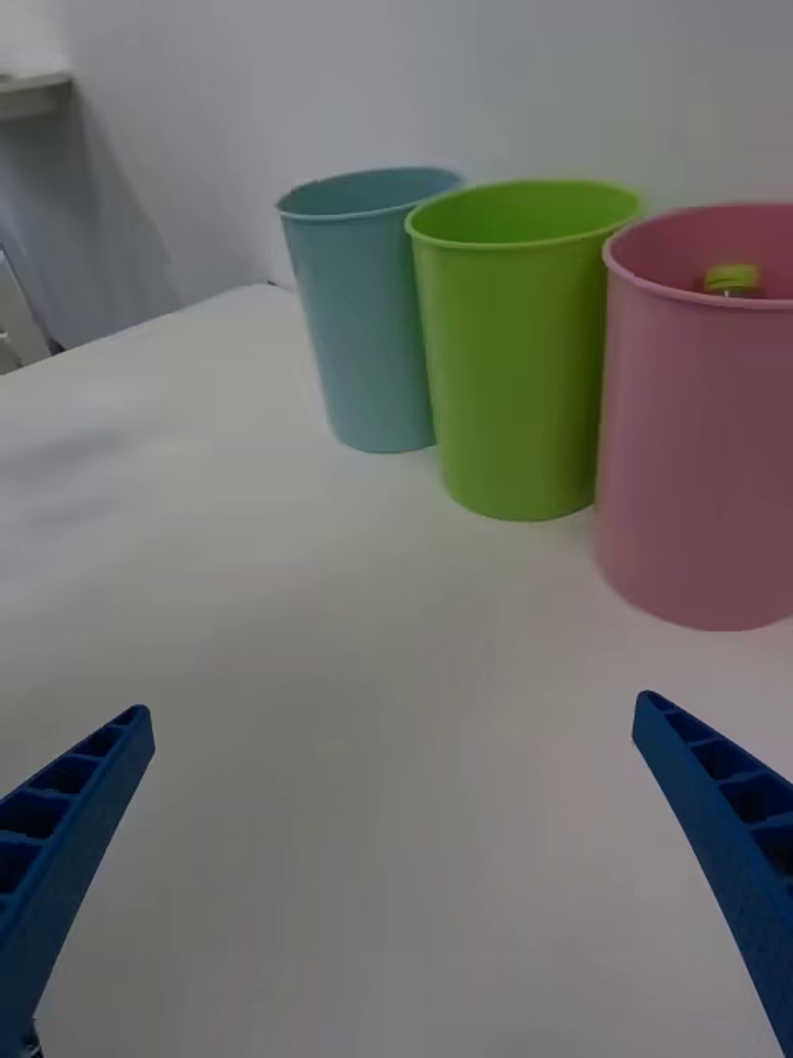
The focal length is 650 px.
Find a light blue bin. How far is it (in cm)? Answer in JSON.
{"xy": [367, 308], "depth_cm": 54.5}
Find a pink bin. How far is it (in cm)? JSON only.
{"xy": [702, 414], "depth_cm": 33.9}
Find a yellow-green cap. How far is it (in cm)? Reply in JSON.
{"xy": [731, 278], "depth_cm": 40.5}
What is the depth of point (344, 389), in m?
0.61
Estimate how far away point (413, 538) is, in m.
0.54
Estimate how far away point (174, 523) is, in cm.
59.6
